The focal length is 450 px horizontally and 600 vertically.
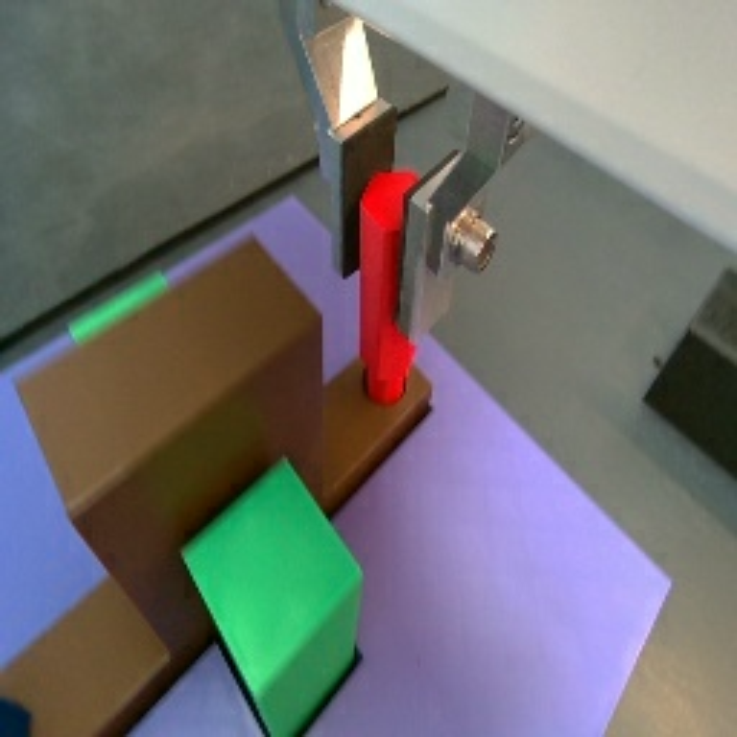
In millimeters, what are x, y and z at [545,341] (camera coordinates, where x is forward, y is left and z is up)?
(296, -122, 15)

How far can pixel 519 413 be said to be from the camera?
10.48 inches

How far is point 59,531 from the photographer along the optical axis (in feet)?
0.52

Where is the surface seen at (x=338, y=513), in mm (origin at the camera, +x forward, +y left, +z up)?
(172, 8, -41)

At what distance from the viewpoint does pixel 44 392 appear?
0.298ft

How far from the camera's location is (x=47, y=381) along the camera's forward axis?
0.302 feet

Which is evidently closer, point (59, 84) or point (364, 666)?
point (364, 666)

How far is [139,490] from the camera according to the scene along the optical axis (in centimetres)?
8.8

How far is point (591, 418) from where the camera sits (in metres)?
0.27

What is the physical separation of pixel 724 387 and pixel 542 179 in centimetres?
20.5

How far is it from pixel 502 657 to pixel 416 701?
0.03 metres

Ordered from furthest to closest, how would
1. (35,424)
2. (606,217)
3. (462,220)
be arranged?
(606,217), (462,220), (35,424)

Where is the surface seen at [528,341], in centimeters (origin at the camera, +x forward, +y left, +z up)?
(29.5, -11.0, 1.5)

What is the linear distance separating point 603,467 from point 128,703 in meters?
0.24

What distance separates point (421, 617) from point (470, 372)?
14.8 centimetres

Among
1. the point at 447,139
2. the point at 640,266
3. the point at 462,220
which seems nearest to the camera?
the point at 462,220

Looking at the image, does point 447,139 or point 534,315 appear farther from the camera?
point 447,139

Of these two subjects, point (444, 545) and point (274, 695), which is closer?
point (274, 695)

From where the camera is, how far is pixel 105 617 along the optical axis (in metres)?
0.13

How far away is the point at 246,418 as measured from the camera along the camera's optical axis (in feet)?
0.33

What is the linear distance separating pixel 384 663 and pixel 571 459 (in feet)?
0.52

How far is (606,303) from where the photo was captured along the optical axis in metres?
0.32

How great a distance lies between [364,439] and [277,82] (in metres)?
0.27
